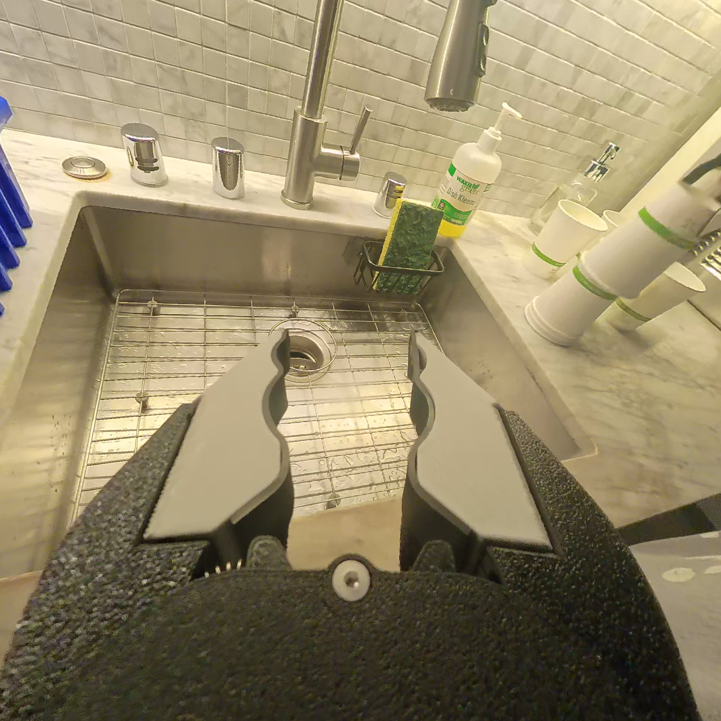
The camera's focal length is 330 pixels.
what is distance of the point at x=391, y=480 to the camera
[A] 257 millimeters
[B] 479 millimeters
B
Which is more close to camera, the point at x=270, y=417 or the point at x=513, y=38?
[A] the point at x=270, y=417
[B] the point at x=513, y=38
A
Is it the point at x=225, y=74 or the point at x=264, y=438 that's farther from the camera?
[A] the point at x=264, y=438
[B] the point at x=225, y=74
B
Checking: how far is the point at x=8, y=189 from my camera right now?
[A] 308 millimeters
[B] 585 millimeters
A
does the point at x=523, y=502 sit further than 35 millimeters away from the lens
[A] No
[B] Yes
B
Distance, the point at x=264, y=438 to the point at x=523, y=502?
[A] 60 millimeters
[B] 33 millimeters
[C] 107 millimeters
A
